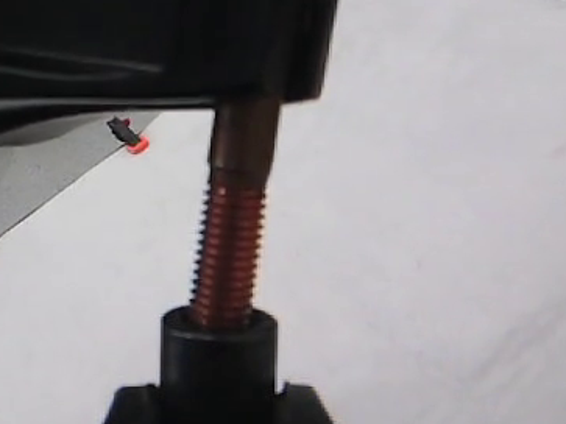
Work out how far the spot at pixel (x=86, y=195) is from the camera's viewpoint. (in millimeters) A rough figure will do.

About 645 mm from the camera.

Which is closer to where the photo was taken from, the spot at pixel (x=208, y=89) or the spot at pixel (x=141, y=282)?

Going with the spot at pixel (x=208, y=89).

Is the spot at pixel (x=142, y=278) nearer to the camera than the spot at pixel (x=66, y=86), or the other way round?

Pretty sure it's the spot at pixel (x=66, y=86).

the depth at the spot at pixel (x=152, y=293) (millimeters)? A rough figure will do.

It's 537 mm away.

How far is the spot at pixel (x=493, y=120) away from the spot at pixel (x=141, y=282) (millimeters)? A rough figure will do.

About 272 mm.

Estimate how far from the lens the spot at pixel (x=493, y=120) is. (in millimeters) A rough figure will do.

It's 545 mm away.

